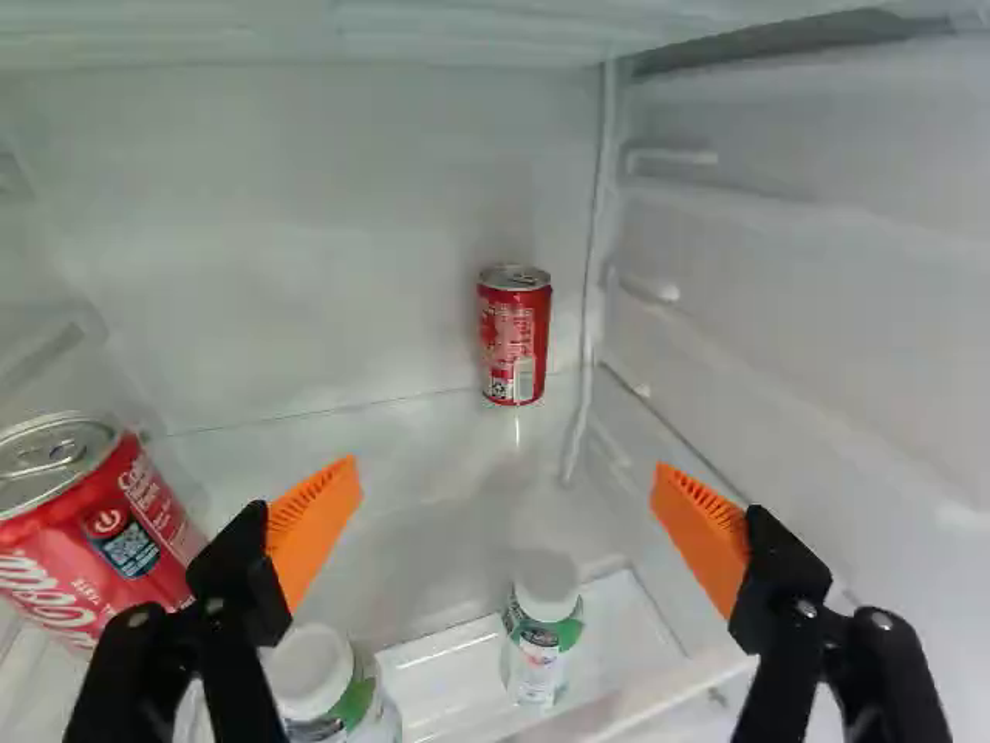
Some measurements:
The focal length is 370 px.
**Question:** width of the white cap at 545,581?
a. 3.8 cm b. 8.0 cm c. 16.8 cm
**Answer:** a

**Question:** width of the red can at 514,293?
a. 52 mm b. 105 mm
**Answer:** a

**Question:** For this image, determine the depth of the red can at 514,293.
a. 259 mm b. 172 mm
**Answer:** a

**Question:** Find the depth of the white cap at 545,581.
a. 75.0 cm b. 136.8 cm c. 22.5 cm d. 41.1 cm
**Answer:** c

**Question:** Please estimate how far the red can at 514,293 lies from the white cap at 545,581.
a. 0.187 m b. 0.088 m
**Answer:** a

